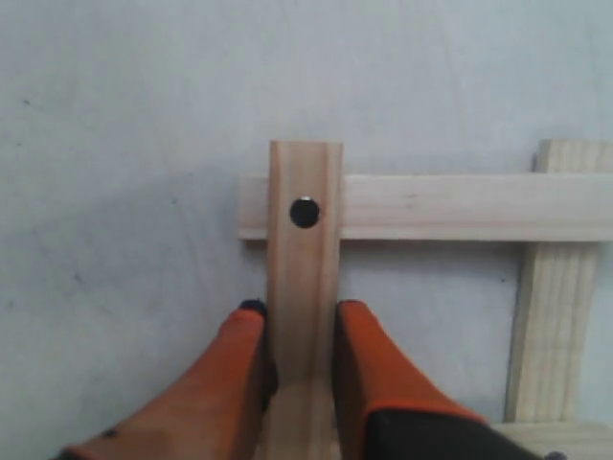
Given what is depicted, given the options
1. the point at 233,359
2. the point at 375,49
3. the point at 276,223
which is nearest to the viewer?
the point at 233,359

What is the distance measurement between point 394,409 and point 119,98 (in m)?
0.101

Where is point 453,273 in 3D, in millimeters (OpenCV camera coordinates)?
(44, 19, 141)

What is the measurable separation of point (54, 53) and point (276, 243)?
7.6 centimetres

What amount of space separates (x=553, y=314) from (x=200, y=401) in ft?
0.363

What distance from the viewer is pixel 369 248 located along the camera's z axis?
0.451ft

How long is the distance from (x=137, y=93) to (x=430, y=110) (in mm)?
81

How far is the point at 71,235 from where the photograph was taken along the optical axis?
0.419 feet

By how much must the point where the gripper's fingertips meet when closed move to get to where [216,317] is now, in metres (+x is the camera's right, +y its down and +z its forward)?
(-0.025, -0.001, 0.015)

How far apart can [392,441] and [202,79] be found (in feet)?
0.327

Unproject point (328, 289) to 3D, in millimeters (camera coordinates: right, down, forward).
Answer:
(5, 19, 112)

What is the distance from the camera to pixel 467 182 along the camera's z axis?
120mm

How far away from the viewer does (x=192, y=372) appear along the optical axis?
0.270 ft

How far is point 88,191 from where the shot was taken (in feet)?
0.416

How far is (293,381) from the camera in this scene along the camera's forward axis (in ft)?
0.372

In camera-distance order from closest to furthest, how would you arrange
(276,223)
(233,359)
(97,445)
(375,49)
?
(97,445), (233,359), (276,223), (375,49)

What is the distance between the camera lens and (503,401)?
147mm

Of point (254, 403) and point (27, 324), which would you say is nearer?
point (254, 403)

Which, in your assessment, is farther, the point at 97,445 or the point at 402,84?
the point at 402,84

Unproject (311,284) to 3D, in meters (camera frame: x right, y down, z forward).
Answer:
(0.002, 0.018, 0.111)

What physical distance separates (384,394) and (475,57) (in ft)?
0.328

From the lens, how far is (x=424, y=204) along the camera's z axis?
12.0 cm

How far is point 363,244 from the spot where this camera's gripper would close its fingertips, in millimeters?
33

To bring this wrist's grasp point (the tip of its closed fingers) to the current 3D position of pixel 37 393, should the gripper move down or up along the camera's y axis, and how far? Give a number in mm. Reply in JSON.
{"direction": "down", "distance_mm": 19}

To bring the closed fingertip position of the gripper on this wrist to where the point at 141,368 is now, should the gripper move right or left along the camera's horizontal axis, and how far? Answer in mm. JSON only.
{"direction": "left", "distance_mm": 46}

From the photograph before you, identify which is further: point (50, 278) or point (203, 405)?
point (50, 278)

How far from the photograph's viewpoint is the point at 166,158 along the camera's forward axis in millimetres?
128
